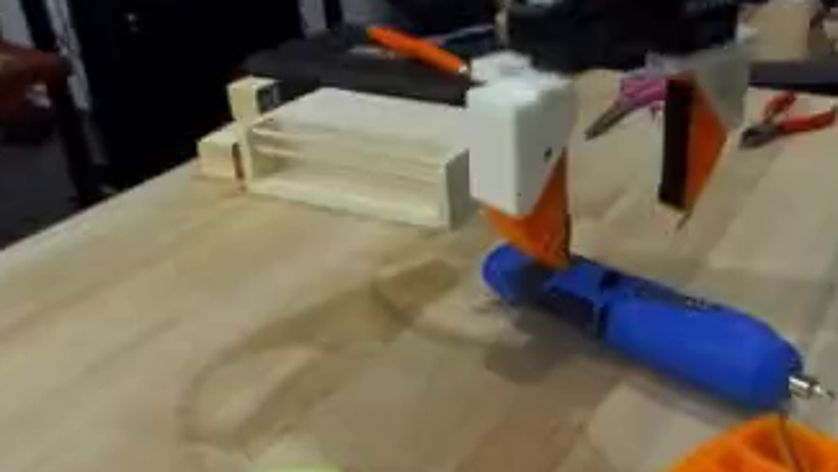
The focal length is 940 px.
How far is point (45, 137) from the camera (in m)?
3.38
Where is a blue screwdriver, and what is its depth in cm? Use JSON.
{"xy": [692, 339], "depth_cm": 47.9}
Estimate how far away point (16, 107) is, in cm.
341.5
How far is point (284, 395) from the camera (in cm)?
50.2
